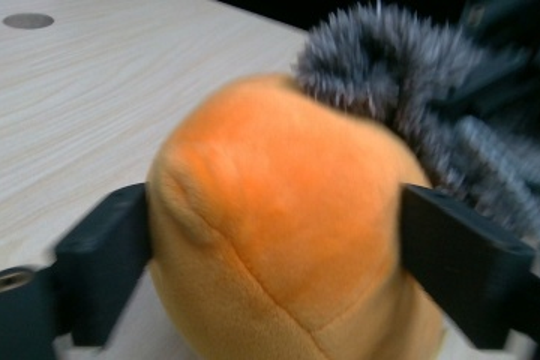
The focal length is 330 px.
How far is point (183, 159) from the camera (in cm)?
8.1
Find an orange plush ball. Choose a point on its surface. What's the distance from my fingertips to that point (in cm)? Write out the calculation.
Where the fingertips would meet: pixel (272, 201), depth: about 11.4 cm
Orange plush ball: pixel (278, 173), depth: about 8.1 cm
Ahead = object depth - fingertip depth = 8.1 - 11.4 = -3.3 cm
Right of the fingertips: about -0.1 cm
Down from the fingertips: about -0.9 cm
Total distance = sqrt(ahead^2 + right^2 + down^2) = sqrt((-3.3)^2 + (-0.1)^2 + (-0.9)^2) = 3.4 cm
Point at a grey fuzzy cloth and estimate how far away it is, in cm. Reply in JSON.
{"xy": [384, 62], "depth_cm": 10.5}
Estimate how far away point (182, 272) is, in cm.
8.4
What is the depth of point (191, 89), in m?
0.304
